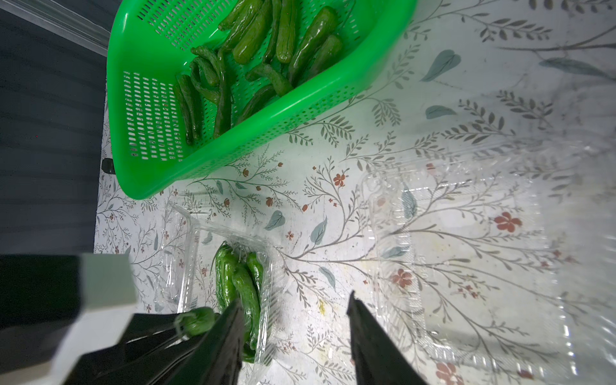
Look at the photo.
depth reading for pixel <544, 323> - 156 mm
nearer item, pixel <340, 370> vs pixel <213, 33> - pixel <340, 370>
pixel <335, 29> z-depth - 230 mm
pixel <249, 93> camera range - 300 mm
pixel <191, 182> observed depth - 364 mm
camera-to-pixel <206, 268> distance - 334 mm
